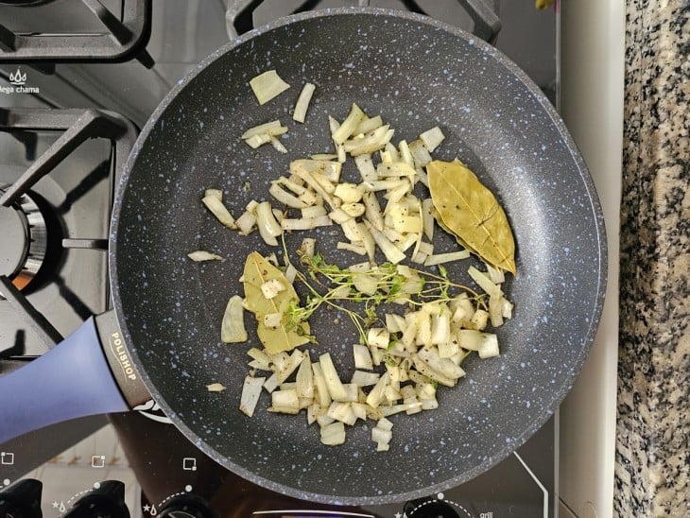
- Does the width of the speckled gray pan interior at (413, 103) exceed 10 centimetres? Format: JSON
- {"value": true}
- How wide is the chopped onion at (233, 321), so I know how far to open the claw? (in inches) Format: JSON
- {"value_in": 0.5}
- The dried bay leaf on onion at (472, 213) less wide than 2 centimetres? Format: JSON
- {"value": false}
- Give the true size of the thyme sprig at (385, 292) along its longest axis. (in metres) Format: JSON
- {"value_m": 0.118}
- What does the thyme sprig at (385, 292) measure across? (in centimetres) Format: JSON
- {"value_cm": 4.4}
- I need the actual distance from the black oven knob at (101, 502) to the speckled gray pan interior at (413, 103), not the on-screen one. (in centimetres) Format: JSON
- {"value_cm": 29.8}
